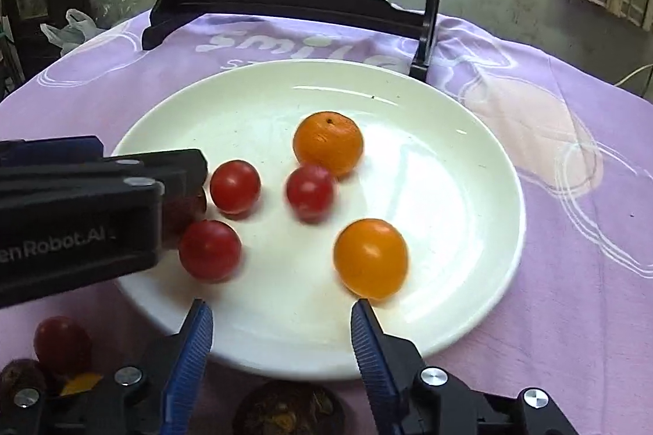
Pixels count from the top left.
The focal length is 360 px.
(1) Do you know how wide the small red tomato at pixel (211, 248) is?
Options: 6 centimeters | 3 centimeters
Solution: 3 centimeters
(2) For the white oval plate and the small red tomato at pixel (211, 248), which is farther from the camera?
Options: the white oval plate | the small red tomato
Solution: the white oval plate
